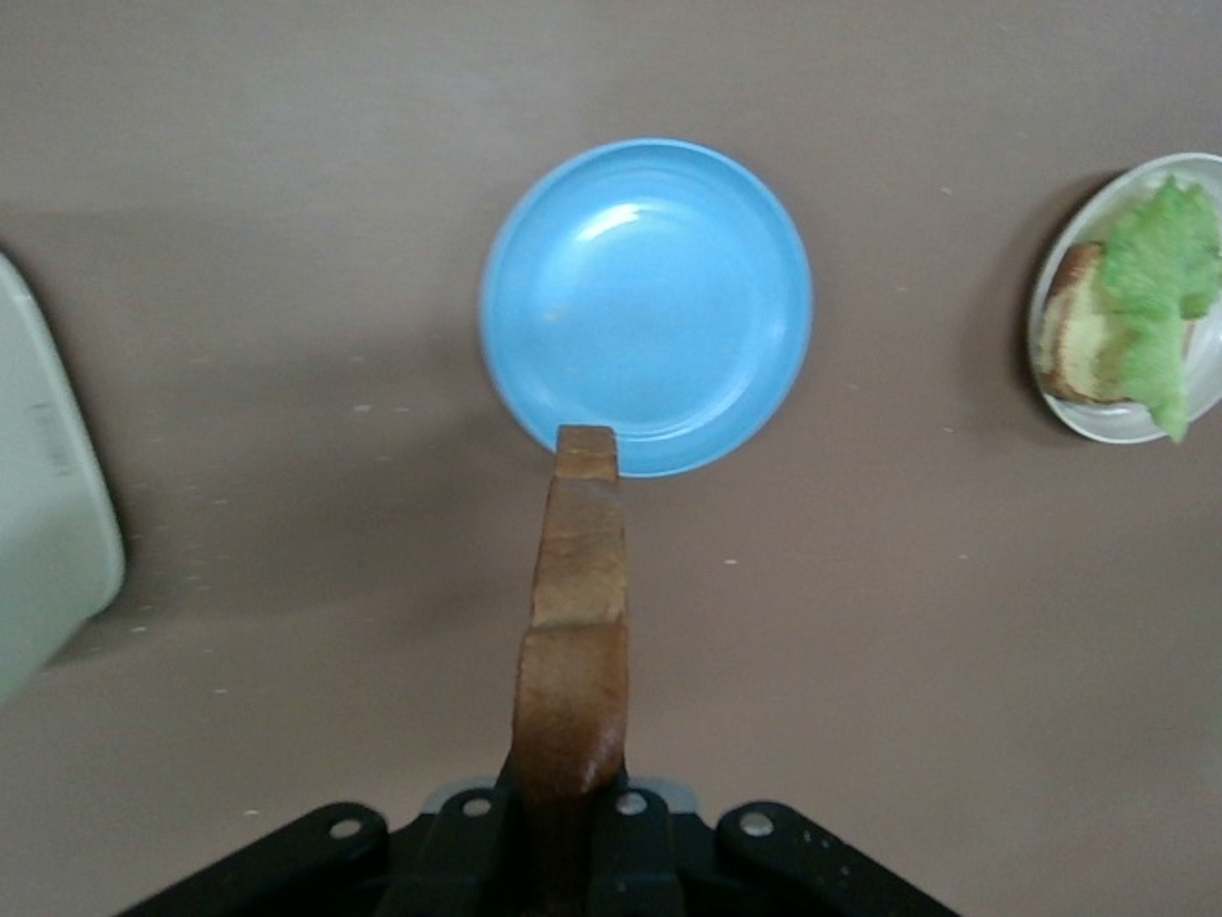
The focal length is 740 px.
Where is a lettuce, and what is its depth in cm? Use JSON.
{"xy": [1159, 272], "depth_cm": 46.2}
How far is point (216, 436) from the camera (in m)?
0.43
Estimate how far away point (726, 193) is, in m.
0.44
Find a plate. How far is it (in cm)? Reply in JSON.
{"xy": [646, 300], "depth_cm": 45.3}
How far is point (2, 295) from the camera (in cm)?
35.8
